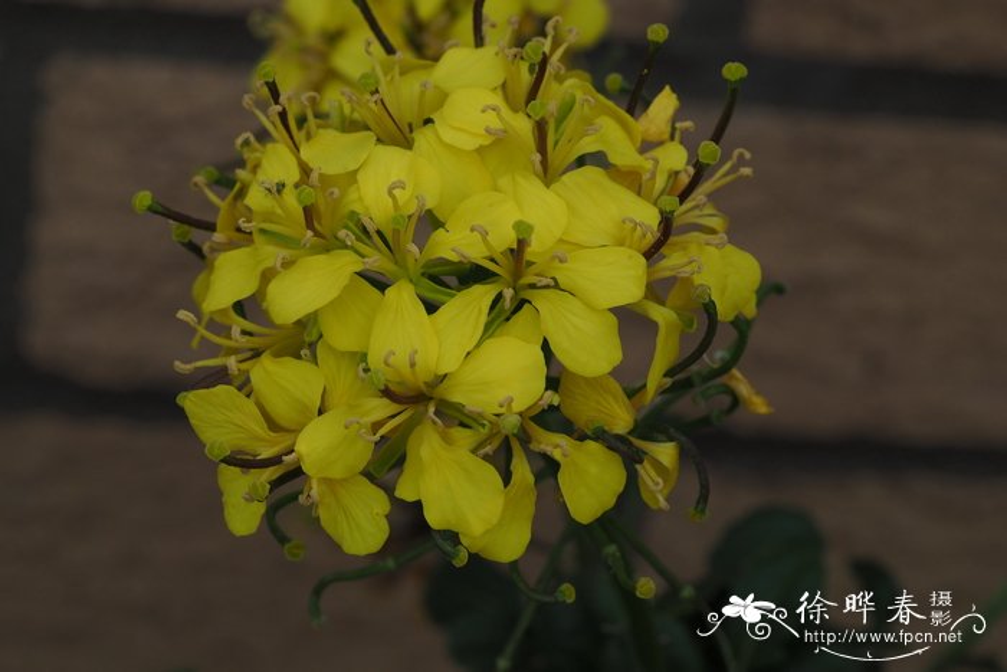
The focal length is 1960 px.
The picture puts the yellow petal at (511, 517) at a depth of 9.3 inches.
